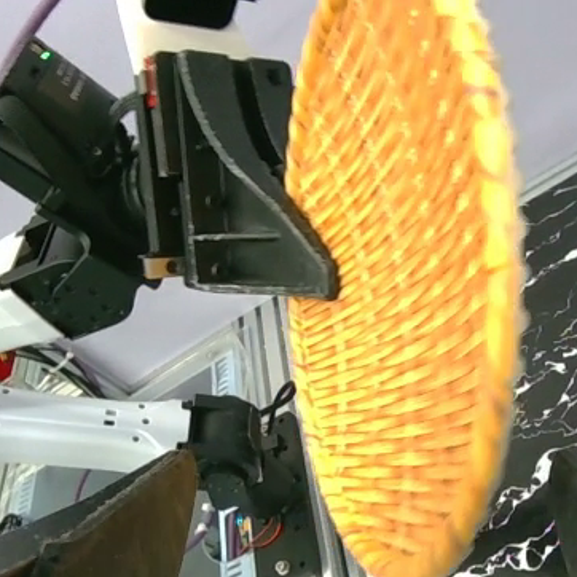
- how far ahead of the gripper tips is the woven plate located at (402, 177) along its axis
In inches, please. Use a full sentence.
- Depth-wise, along the approach, the woven plate located at (402, 177) lies in front of the fingers by 2.9 inches.
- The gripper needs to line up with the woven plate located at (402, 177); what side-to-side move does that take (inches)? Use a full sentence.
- For the fingers to line up with the woven plate located at (402, 177), the hand should shift 0.3 inches right.
